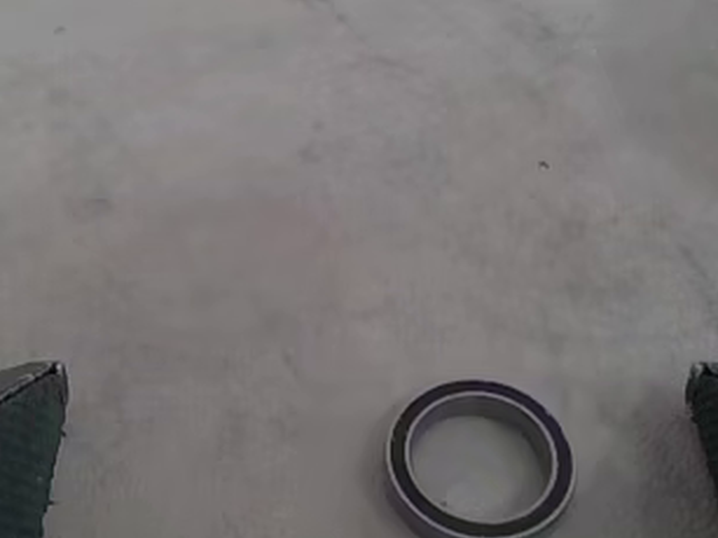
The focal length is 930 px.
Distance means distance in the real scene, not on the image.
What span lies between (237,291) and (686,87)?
0.247 feet

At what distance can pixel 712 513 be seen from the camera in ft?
0.314

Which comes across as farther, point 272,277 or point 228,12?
point 228,12

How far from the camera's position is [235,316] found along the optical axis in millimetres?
111

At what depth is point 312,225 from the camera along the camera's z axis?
122 millimetres

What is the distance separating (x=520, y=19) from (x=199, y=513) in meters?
0.097

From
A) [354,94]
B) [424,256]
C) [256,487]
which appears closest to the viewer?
[256,487]

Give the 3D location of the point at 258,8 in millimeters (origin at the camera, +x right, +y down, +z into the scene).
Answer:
(-17, -43, 154)

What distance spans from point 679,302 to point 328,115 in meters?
0.055

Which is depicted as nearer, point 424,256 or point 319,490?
point 319,490

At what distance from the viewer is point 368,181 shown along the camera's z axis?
12.7 cm

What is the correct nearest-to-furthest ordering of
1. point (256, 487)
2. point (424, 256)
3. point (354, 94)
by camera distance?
point (256, 487) → point (424, 256) → point (354, 94)

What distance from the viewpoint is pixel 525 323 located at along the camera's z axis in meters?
0.111

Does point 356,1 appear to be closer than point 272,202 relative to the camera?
No

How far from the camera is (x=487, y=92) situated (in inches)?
5.51

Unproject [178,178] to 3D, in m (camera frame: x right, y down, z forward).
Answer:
(-0.025, -0.012, 0.127)

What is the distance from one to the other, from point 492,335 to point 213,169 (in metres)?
0.046

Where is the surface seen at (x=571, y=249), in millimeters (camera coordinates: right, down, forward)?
(27, -2, 119)

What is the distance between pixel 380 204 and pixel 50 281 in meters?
0.044

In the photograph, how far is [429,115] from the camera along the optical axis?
13.6cm

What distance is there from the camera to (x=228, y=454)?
9.9cm

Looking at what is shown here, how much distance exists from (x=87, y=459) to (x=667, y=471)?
62 mm

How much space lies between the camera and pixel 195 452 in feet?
0.325
